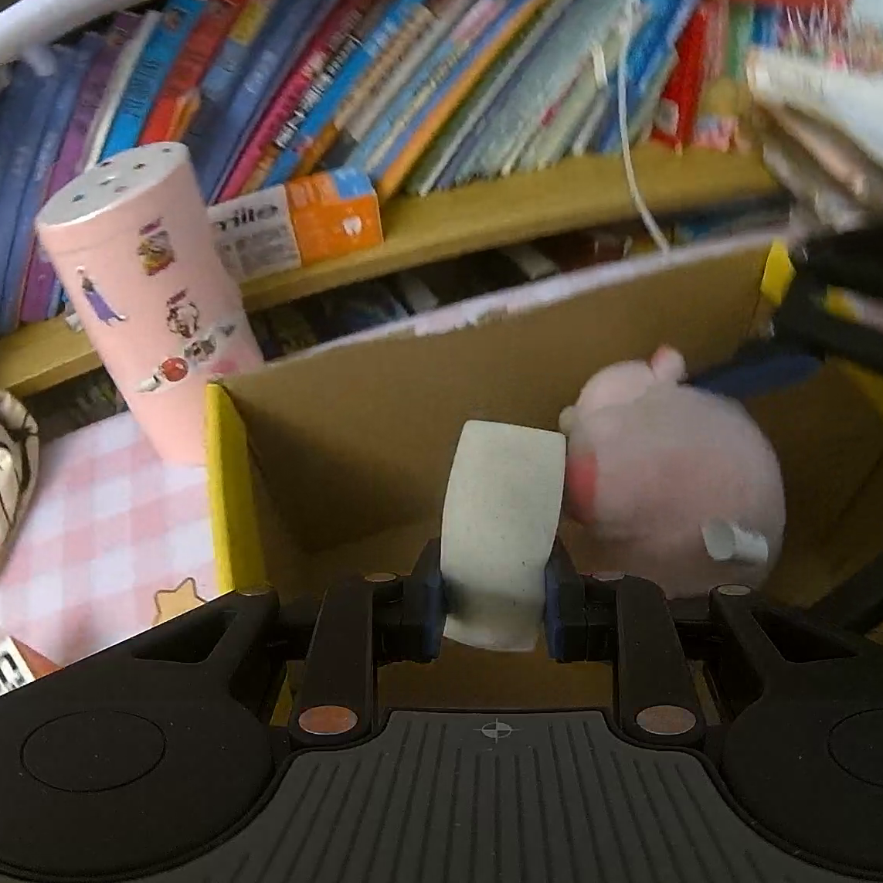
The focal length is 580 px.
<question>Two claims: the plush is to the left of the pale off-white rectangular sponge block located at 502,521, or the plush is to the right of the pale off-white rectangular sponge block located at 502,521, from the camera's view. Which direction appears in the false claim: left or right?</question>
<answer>Left</answer>
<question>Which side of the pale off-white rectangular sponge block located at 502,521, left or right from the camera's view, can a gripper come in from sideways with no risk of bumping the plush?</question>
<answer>Left</answer>
